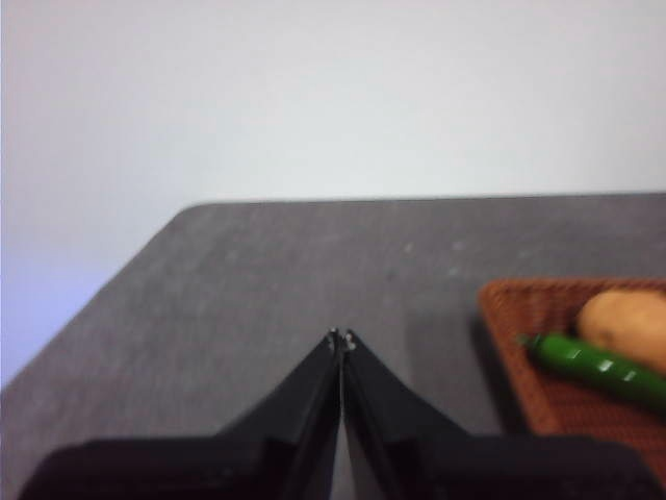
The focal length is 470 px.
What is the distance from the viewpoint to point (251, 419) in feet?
0.280

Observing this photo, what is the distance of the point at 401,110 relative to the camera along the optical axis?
73.1cm

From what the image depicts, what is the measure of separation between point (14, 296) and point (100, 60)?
470mm

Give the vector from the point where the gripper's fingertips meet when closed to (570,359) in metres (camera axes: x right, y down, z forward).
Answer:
(0.173, 0.055, 0.225)

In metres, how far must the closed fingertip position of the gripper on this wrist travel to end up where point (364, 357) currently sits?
0.021

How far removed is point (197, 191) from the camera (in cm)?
79.4

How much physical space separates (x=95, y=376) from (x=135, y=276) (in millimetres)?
183

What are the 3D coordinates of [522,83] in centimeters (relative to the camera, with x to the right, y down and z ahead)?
(27.1, -24.9, 70.8)

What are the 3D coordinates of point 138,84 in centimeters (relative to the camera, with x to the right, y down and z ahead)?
(-30.5, -25.0, 71.7)

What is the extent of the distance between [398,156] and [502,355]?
1.603 ft

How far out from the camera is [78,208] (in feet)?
2.642

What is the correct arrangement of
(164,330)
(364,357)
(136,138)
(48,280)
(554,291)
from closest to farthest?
(364,357), (554,291), (164,330), (136,138), (48,280)

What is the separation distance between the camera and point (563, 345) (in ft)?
1.200

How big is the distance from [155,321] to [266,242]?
0.206 meters

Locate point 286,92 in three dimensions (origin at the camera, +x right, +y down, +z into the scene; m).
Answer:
(-0.083, -0.241, 0.721)

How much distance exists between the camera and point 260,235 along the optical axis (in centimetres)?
67.7

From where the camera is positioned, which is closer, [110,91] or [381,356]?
[381,356]

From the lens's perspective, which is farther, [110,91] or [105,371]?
[110,91]

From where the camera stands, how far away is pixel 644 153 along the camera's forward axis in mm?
751

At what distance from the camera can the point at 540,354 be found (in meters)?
0.372

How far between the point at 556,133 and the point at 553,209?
12.2 centimetres

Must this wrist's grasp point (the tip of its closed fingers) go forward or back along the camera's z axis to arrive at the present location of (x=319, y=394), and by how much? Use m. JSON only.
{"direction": "back", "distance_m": 0.038}

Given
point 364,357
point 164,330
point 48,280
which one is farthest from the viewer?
point 48,280

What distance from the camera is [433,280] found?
0.546m

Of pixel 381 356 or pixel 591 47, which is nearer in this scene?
pixel 381 356

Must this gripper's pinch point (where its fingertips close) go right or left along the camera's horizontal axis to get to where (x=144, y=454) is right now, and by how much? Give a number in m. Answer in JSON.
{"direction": "left", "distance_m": 0.023}

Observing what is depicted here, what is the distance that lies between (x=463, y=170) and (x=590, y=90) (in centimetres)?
21.3
